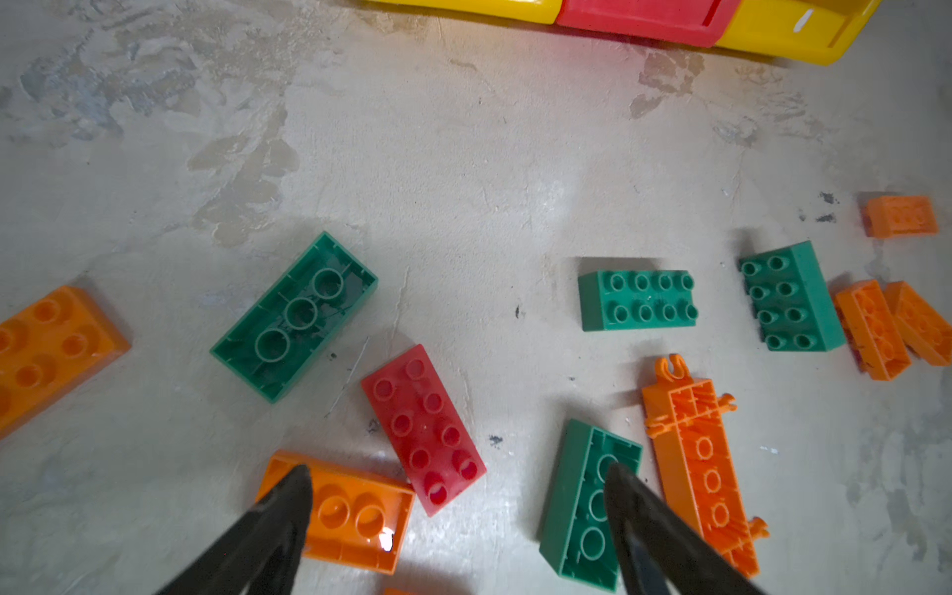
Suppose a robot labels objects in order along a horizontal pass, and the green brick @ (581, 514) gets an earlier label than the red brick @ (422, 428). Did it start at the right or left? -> right
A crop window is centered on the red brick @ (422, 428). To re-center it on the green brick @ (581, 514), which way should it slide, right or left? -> right
